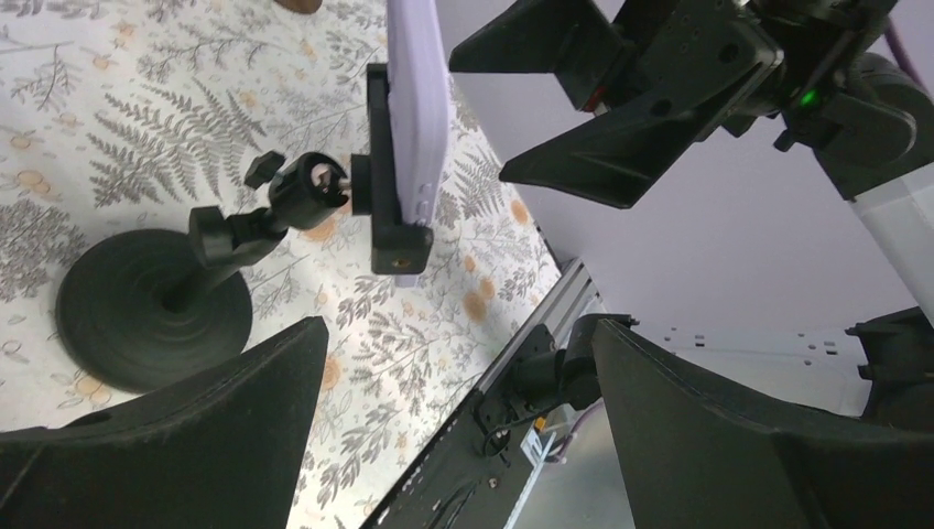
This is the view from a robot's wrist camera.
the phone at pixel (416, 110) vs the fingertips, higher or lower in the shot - higher
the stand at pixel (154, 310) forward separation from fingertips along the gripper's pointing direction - 9 centimeters
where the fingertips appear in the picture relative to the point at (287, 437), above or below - above
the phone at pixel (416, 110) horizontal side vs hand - left
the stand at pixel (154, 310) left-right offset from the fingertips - left by 20 centimeters
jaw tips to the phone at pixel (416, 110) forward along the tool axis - 5 centimeters
